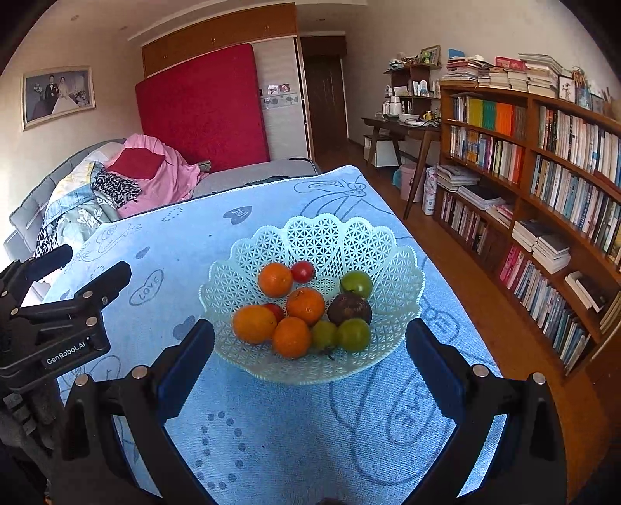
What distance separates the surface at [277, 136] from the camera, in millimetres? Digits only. 3087
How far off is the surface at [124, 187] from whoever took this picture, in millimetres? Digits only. 1120
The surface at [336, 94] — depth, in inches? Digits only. 179.4
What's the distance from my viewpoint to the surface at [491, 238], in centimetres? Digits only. 115.1
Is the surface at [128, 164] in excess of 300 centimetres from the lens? No
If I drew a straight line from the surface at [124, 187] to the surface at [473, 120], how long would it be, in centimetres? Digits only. 227.4
